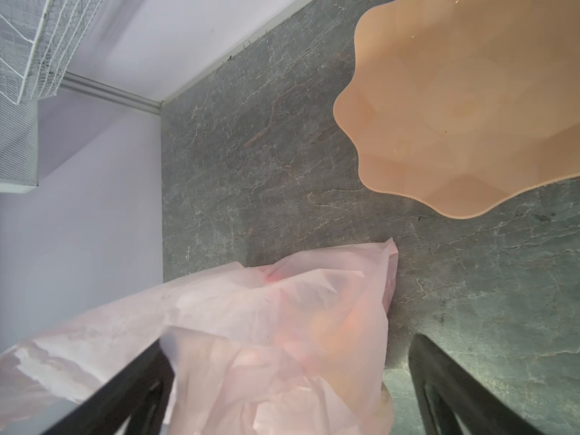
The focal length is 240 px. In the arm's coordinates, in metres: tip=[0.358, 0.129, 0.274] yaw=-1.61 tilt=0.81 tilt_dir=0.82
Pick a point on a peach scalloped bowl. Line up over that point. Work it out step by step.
Peach scalloped bowl: at (486, 112)
Going straight down, the gripper lands at: (424, 262)
Gap right in the image ~ 0.061 m
Gap up in the image ~ 0.155 m
Image right, in the arm's axes = (cos(yaw), sin(yaw)) = (cos(-1.61), sin(-1.61)) = (-0.039, -0.999)
Image up, in the arm's axes = (-sin(yaw), cos(yaw)) = (0.999, -0.039)
Move = gap right * image right + gap up * image up = 0.061 * (-0.039, -0.999) + 0.155 * (0.999, -0.039) = (0.152, -0.067) m
Target = tip + move = (0.358, 0.129) + (0.152, -0.067) = (0.510, 0.062) m
Distance to move = sqrt(0.152**2 + (-0.067)**2) = 0.166 m
Lined up before the move (within 0.02 m)? 0.166 >= 0.02, so no
